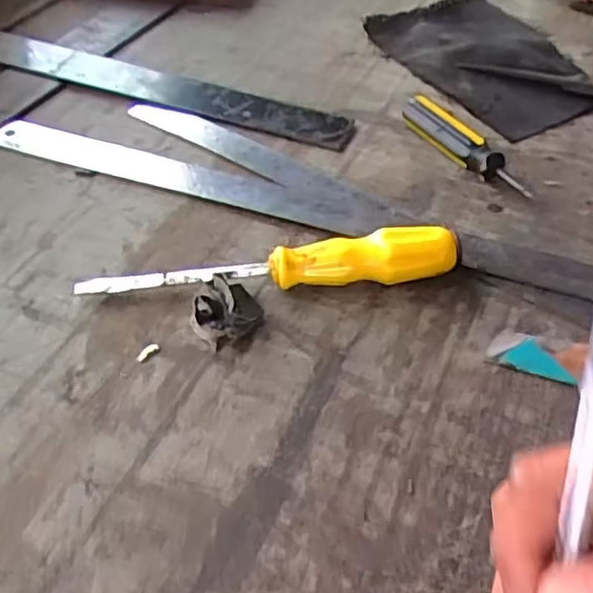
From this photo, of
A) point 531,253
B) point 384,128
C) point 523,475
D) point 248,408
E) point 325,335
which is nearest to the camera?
point 523,475

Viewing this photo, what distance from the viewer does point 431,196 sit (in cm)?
42.1

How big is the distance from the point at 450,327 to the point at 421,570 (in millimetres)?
129

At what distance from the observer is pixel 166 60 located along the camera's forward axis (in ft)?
1.729

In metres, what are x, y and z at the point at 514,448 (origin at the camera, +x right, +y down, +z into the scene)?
(0.099, 0.069, 0.300)

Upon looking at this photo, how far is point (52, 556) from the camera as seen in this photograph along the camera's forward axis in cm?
25.9

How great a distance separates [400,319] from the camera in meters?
0.349

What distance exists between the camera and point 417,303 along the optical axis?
1.168ft

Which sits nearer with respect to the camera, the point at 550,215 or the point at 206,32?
the point at 550,215

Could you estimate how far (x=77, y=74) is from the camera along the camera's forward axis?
495 mm

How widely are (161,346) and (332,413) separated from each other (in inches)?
3.65

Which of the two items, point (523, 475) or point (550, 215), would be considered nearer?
point (523, 475)

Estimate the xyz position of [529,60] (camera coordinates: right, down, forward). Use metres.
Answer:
(0.188, -0.191, 0.524)

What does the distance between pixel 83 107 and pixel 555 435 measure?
1.247 feet

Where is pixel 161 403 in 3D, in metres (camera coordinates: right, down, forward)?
(-0.063, 0.050, 0.308)

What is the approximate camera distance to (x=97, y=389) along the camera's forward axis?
1.023ft

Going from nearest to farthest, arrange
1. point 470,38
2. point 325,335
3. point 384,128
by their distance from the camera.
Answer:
point 325,335
point 384,128
point 470,38

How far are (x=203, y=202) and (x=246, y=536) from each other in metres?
0.211

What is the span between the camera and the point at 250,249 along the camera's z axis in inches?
15.08

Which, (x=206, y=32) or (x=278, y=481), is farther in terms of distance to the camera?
(x=206, y=32)

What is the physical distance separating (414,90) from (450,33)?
0.098m

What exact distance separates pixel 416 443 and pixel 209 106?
29.6 cm

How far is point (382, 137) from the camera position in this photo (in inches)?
18.14
